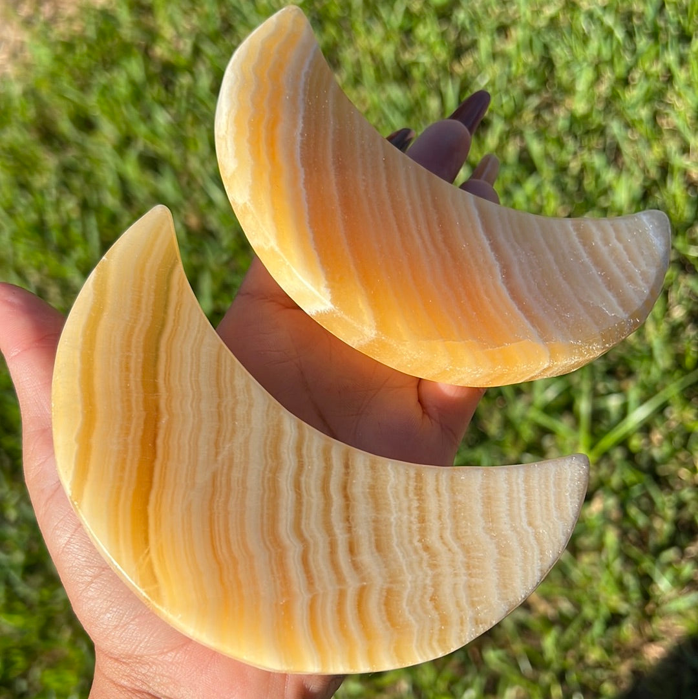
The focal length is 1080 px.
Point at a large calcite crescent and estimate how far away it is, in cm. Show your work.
Pixel: (275, 492)
Opposite edges: (57, 366), (497, 618)
Size in the image = √((497 − 57)² + (618 − 366)²) = 507 px
True size ≈ 12.5 cm
Distance = focal length × true size ÷ size in the image = 1080 × 12.5 ÷ 507 = 26.6 cm
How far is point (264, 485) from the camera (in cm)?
27.0
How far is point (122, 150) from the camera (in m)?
0.373
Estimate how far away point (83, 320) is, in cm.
27.0
